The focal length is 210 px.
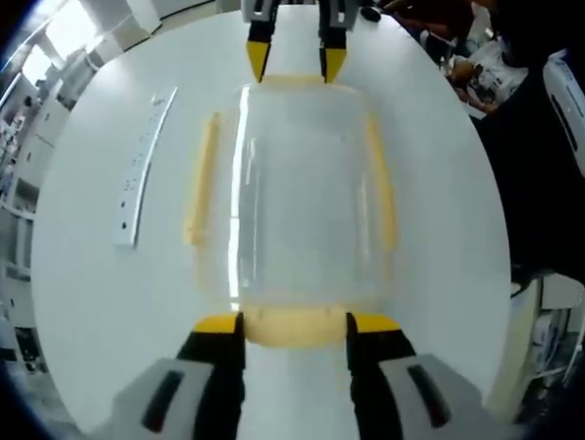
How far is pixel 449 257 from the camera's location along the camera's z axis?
0.674 ft

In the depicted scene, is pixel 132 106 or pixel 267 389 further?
pixel 132 106

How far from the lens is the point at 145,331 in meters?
0.191

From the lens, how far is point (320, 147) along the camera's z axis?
0.800ft

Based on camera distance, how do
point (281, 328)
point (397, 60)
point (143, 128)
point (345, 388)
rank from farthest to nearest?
1. point (397, 60)
2. point (143, 128)
3. point (345, 388)
4. point (281, 328)

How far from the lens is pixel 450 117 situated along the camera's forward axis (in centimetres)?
26.1

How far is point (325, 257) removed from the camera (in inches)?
8.35

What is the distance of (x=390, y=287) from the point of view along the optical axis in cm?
20.1

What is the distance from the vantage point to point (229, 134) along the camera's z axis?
0.253 metres

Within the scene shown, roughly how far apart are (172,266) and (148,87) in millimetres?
397

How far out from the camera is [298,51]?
0.989 feet

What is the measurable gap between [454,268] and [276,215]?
0.237 m

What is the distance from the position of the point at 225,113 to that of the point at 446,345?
0.446m

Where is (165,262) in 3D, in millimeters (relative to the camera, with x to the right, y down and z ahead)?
(-153, 51, 213)

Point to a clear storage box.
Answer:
[300,179]

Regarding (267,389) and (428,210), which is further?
(428,210)

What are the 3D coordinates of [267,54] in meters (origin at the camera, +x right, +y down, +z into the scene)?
(-0.024, -0.158, 0.151)

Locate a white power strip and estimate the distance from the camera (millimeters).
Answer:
(142, 169), 245 millimeters

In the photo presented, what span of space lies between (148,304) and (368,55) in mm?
562

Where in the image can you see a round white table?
[92, 307]
